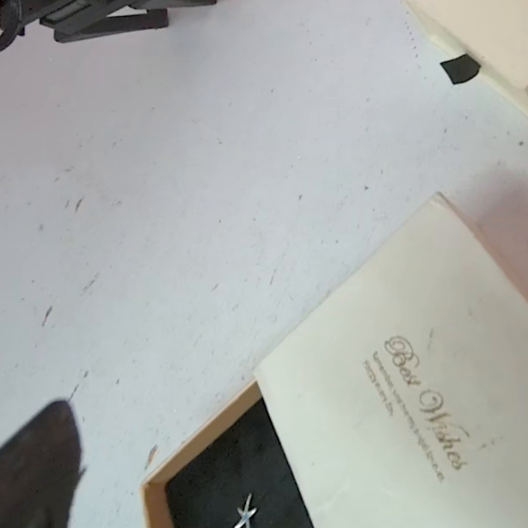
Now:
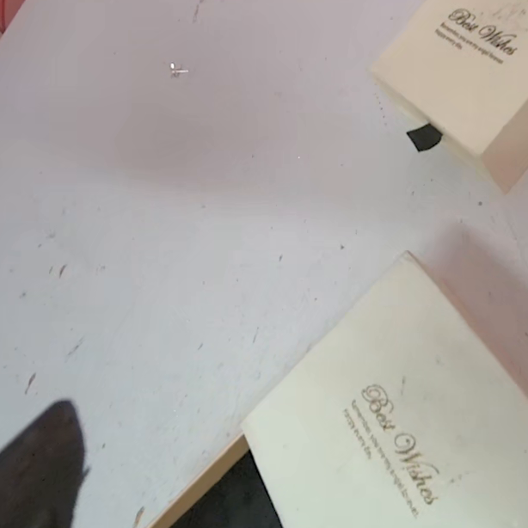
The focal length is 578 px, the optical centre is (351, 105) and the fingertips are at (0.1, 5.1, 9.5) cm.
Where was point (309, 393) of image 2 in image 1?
[327, 342]
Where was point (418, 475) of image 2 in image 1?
[445, 437]
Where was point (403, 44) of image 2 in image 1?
out of view
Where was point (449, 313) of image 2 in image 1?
[484, 262]
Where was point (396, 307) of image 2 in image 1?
[425, 253]
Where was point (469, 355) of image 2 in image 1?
[505, 309]
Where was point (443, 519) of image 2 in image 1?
[472, 486]
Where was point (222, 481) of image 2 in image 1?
[234, 428]
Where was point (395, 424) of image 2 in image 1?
[421, 380]
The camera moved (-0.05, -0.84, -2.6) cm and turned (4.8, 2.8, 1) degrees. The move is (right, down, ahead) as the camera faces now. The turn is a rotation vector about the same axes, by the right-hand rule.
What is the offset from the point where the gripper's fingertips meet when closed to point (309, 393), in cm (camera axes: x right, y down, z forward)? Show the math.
Match in image 1: (327, 342)
Lens distortion: small
Corrected for the turn = (327, 342) rotated by (-4.8, -2.8, -1) degrees = (302, 402)
Disparity in y = 402 − 393 = 9 px, too small to triangulate
Depth ≈ 22.2 cm
Right of the camera ≈ -1.6 cm
Down from the camera ≈ 10.3 cm
Offset = (right, down, depth) − fingertips = (-1.6, 10.3, 22.2) − (0.1, 5.1, 9.5) = (-1.7, 5.2, 12.7) cm
If I closed now, would that point be between the fingertips? no
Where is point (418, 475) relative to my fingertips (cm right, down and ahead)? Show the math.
Match in image 1: (445, 437)
Lens distortion: small, but non-square pixels can throw off triangulation
Depth ≈ 18.8 cm
Right of the camera ≈ 2.2 cm
Down from the camera ≈ 11.3 cm
Offset = (right, down, depth) − fingertips = (2.2, 11.3, 18.8) − (0.1, 5.1, 9.5) = (2.1, 6.2, 9.3) cm
If I closed now, would that point be between the fingertips? no
